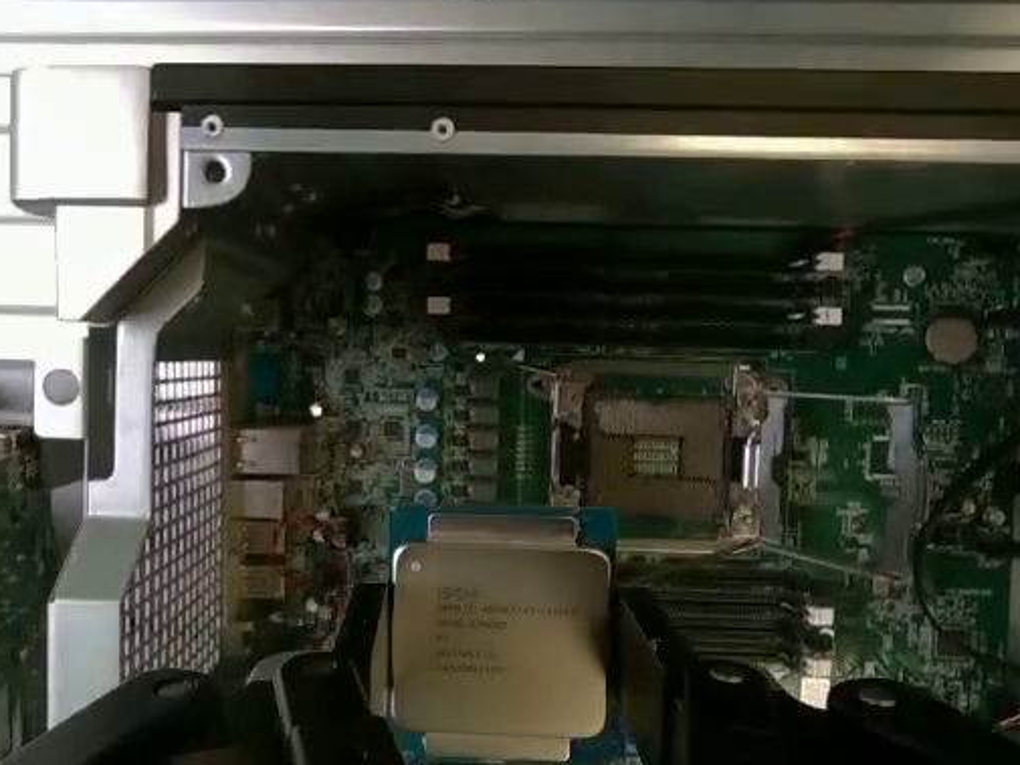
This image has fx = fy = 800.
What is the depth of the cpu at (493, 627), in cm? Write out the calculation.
True size ≈ 4.2 cm
Opposite edges: (492, 512), (496, 756)
Size in the image = √((496 - 492)² + (756 - 512)²) = 244 px
Depth = focal length · true size / size in the image = 800 · 4.2 / 244 = 13.8 cm
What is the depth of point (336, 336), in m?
0.322
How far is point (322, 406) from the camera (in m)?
0.323
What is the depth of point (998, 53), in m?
0.321
